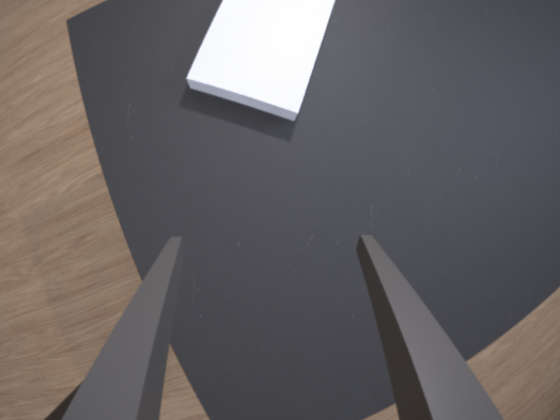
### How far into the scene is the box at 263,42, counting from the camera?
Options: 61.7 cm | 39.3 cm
39.3 cm

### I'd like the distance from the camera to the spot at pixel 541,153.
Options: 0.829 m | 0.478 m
0.478 m

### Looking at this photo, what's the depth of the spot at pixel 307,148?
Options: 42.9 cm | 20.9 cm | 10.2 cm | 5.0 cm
42.9 cm

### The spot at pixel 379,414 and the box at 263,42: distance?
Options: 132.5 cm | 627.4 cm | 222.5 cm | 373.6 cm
132.5 cm

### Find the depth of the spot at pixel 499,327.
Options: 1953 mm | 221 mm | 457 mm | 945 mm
457 mm

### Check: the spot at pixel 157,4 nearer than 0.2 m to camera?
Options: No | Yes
No

